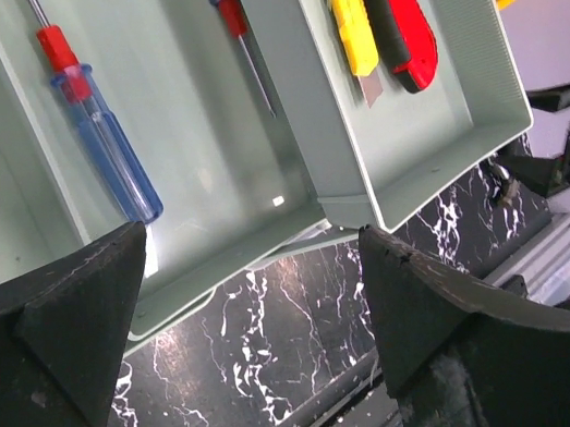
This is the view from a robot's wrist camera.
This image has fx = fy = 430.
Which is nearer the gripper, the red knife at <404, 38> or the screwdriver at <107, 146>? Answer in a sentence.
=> The closer one is the screwdriver.
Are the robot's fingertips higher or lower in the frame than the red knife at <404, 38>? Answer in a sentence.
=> In the frame, the robot's fingertips appear lower than the red knife at <404, 38>.
